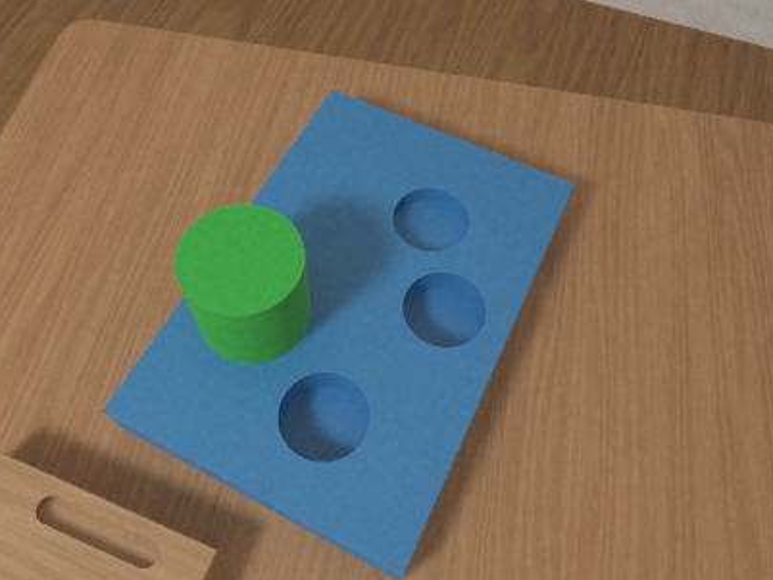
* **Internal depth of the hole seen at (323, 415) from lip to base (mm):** 16
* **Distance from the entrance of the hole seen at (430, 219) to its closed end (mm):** 9
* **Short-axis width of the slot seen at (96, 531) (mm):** 9
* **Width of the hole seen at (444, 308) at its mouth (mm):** 32
